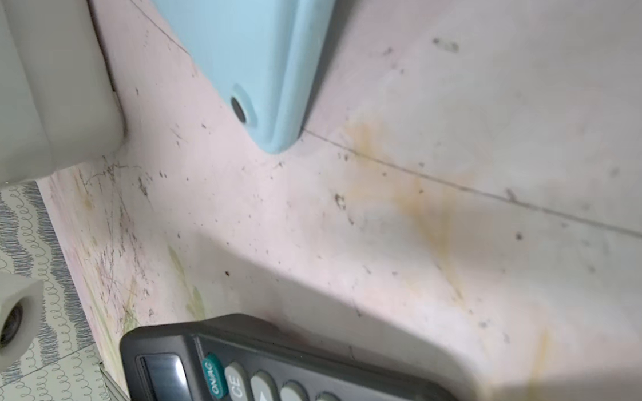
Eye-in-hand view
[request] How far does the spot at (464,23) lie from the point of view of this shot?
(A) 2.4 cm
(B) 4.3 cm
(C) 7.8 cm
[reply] (C)
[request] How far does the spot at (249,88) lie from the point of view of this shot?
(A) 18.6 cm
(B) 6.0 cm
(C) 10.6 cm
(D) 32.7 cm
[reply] (C)
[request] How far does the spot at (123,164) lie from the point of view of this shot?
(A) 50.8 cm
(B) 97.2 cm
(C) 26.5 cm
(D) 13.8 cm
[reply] (C)
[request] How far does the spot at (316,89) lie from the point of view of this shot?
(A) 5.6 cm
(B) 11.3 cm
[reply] (B)
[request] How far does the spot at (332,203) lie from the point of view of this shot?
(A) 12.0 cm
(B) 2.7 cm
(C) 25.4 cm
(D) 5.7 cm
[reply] (A)
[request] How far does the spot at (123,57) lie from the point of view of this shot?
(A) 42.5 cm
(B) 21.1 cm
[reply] (B)
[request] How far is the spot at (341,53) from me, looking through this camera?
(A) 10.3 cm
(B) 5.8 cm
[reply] (A)
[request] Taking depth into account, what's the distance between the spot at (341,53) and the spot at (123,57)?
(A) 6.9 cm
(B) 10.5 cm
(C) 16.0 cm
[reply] (C)
